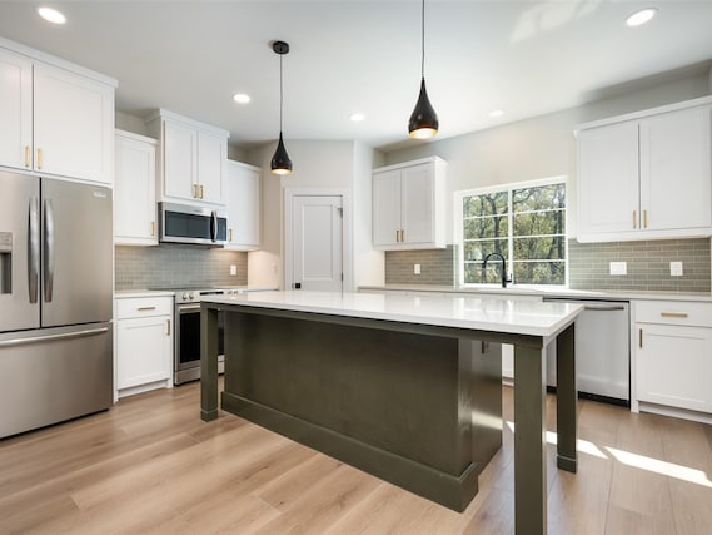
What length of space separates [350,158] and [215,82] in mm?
1843

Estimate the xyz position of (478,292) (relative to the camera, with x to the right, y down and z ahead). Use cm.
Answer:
(122, 25, 385)

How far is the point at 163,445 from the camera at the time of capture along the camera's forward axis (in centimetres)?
237

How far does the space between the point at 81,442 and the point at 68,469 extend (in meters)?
0.37

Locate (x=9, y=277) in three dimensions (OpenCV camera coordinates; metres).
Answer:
(-2.30, 0.07, 2.42)

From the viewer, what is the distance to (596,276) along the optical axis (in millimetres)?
3689

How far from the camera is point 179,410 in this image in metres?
2.98

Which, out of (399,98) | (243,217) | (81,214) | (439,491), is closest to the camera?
(439,491)

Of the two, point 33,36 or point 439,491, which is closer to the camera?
point 439,491

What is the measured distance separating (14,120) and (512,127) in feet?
14.4

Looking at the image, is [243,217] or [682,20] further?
[243,217]

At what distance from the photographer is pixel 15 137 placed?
2.54 meters

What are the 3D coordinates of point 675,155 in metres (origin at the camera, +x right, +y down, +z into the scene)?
(2.47, -0.87, 3.06)

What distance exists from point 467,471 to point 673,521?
878mm

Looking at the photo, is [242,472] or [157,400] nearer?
[242,472]

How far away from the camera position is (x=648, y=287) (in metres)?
3.43

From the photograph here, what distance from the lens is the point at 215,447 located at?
234 centimetres

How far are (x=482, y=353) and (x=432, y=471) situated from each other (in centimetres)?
64

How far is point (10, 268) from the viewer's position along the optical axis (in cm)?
242

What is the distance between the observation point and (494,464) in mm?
2178

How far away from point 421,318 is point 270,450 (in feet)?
4.64

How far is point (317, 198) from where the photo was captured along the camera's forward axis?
460cm

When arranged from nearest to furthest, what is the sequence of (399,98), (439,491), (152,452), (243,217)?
1. (439,491)
2. (152,452)
3. (399,98)
4. (243,217)
